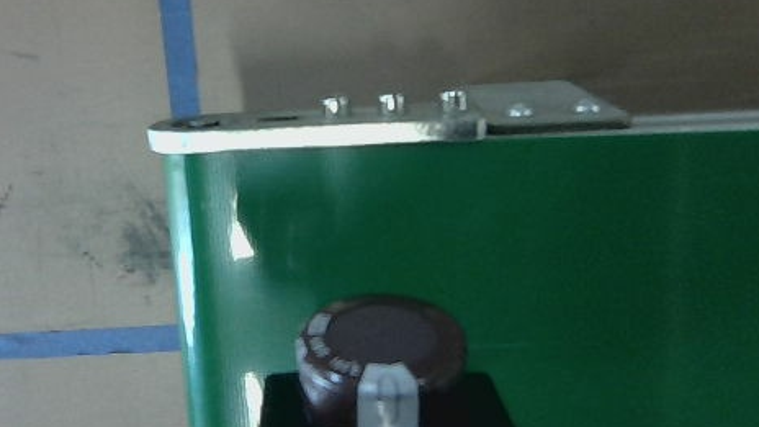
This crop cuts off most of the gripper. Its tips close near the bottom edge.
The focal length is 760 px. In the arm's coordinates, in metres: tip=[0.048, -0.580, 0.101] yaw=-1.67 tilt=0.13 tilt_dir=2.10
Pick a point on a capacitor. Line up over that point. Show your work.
Capacitor: at (378, 364)
Spot straight below the gripper: (375, 421)
Error right in the picture ≈ 0.001 m
Error up in the picture ≈ 0.022 m
Picture right, in the arm's axes = (cos(yaw), sin(yaw)) = (cos(-1.67), sin(-1.67)) = (-0.099, -0.995)
Picture up, in the arm's axes = (-sin(yaw), cos(yaw)) = (0.995, -0.099)
Move = error right × picture right + error up × picture up = 0.001 × (-0.099, -0.995) + 0.022 × (0.995, -0.099) = (0.022, -0.003) m
Goal = tip + move = (0.048, -0.580) + (0.022, -0.003) = (0.070, -0.583) m
Length of the move = √(0.022² + (-0.003)²) = 0.022 m
Already lined up (within 0.02 m)? 0.022 ≥ 0.02, so no
